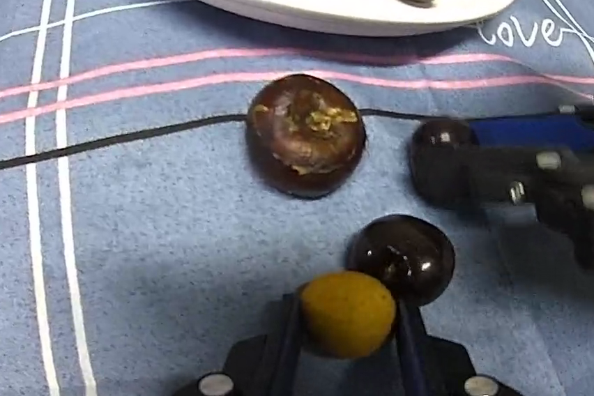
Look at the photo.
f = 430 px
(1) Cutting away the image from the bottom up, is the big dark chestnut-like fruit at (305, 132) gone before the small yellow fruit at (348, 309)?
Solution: No
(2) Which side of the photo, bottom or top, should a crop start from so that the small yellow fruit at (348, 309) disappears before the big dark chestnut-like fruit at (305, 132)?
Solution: Bottom
